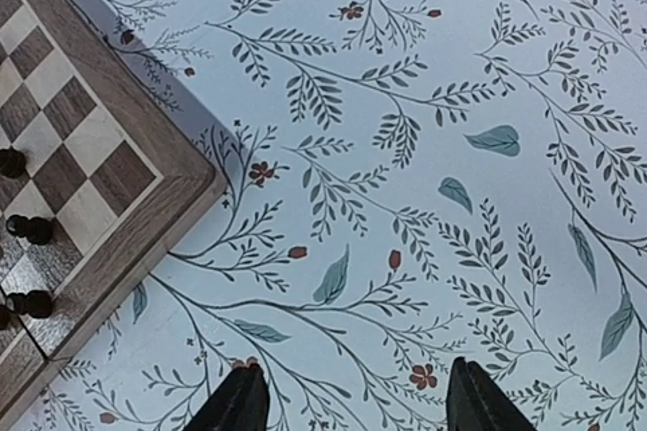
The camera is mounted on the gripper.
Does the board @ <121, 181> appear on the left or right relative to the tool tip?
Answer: Compared with the jaws, the board @ <121, 181> is off to the left.
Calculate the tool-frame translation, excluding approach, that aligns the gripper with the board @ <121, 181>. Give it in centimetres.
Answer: In the gripper's frame, pointing the fingers straight at the board @ <121, 181> calls for a shift of 11.9 cm left and 2.1 cm down.
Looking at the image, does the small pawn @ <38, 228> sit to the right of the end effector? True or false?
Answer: False.
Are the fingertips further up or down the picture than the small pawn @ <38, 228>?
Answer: In the picture, the fingertips appear further down.
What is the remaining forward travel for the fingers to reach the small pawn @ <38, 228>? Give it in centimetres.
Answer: Looking down the gripper's axis, the fingertips are behind the small pawn @ <38, 228> by 10.4 cm.
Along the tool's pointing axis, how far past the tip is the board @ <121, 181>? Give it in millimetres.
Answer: Ignoring sideways offset, the board @ <121, 181> is ahead of the fingertips along the gripper's axis by 130 mm.
